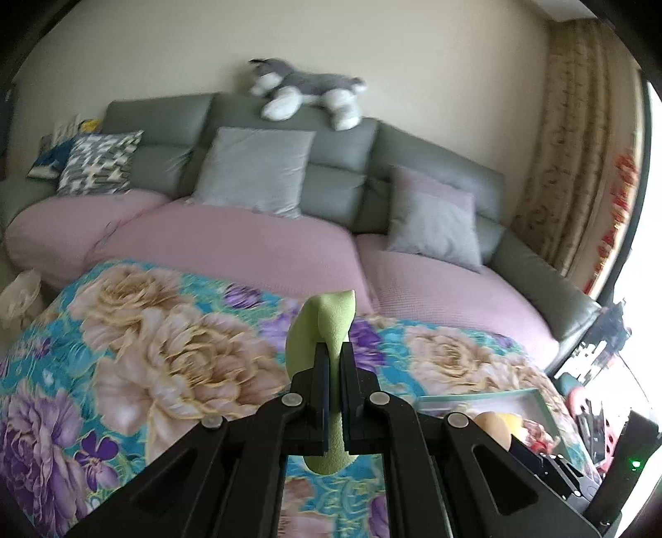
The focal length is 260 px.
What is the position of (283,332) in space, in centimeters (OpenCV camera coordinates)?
(-7.3, 7.4, 39.3)

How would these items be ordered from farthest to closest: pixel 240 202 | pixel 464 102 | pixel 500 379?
pixel 464 102
pixel 240 202
pixel 500 379

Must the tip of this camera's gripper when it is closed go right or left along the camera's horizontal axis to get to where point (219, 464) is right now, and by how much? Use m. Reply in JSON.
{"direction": "left", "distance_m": 0.030}

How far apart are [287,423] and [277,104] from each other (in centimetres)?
111.3

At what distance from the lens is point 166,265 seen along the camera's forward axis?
1.500 ft

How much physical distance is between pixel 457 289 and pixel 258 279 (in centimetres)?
56.8

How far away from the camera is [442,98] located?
1033 millimetres

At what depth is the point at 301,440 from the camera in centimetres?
6.4

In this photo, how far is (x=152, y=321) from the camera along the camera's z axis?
0.313 meters

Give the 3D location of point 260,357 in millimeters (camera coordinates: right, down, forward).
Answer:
(-97, 101, 337)

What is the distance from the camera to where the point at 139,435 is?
7.12 inches

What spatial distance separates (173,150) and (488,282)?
1446mm

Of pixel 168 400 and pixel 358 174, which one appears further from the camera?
pixel 358 174

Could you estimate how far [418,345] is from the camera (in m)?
0.444

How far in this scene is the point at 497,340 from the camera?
517 mm

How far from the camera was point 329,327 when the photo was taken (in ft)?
0.380

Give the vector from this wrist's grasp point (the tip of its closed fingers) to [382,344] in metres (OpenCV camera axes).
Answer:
(0.091, 0.068, 0.292)

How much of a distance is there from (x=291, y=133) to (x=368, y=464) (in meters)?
1.053

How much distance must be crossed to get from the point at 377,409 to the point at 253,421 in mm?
38

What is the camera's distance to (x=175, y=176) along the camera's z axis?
893 mm

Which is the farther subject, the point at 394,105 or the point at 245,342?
the point at 394,105

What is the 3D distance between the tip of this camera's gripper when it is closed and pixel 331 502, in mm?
198

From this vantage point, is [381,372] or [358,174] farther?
[358,174]

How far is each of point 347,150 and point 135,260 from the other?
2.973 ft

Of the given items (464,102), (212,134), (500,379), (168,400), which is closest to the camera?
(168,400)

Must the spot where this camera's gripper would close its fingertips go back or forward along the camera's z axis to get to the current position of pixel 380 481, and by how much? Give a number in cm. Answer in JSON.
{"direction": "forward", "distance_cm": 8.9}

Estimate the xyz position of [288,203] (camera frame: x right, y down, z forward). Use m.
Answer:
(-0.143, -0.280, 0.835)
